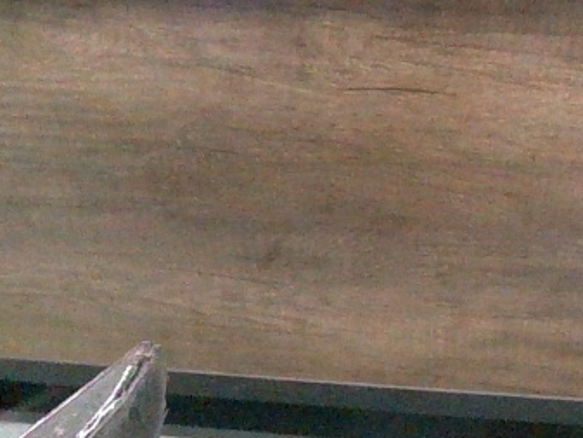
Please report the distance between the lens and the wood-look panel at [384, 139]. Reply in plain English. Around 49.3 centimeters.
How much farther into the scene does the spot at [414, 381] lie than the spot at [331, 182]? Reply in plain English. The gap is 10.4 centimeters.
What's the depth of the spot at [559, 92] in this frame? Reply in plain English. About 44.7 centimeters from the camera.
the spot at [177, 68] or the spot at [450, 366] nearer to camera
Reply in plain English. That's the spot at [177, 68].
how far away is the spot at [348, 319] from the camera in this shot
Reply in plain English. Around 59.4 centimeters.
